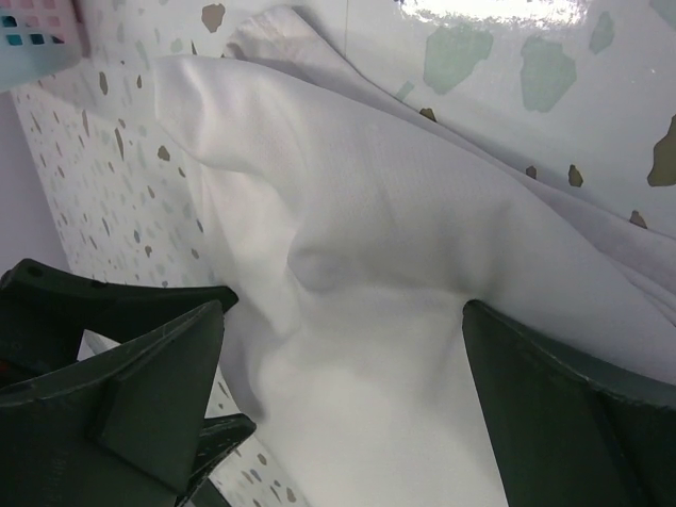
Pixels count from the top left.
(1) depth of the spot at (426,360)
I need it in mm. No need to be exact. Reply in plain English.
Solution: The distance between the camera and the spot at (426,360) comes out to 163 mm.
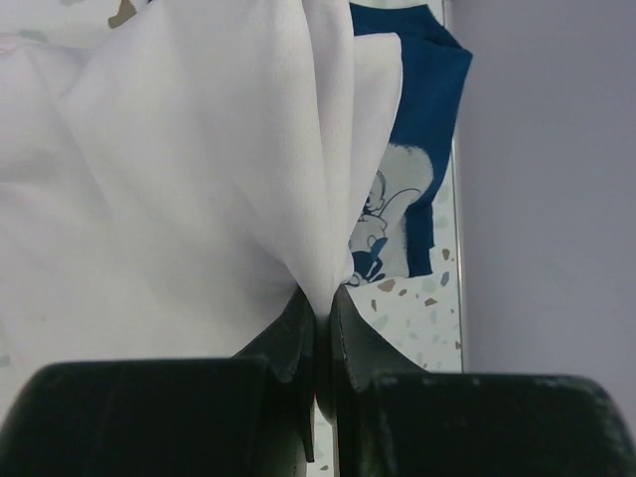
(2) depth of the spot at (18,253)
I need it in mm. No need to be exact. Reply in plain English.
Solution: The distance between the camera and the spot at (18,253) comes out to 190 mm.
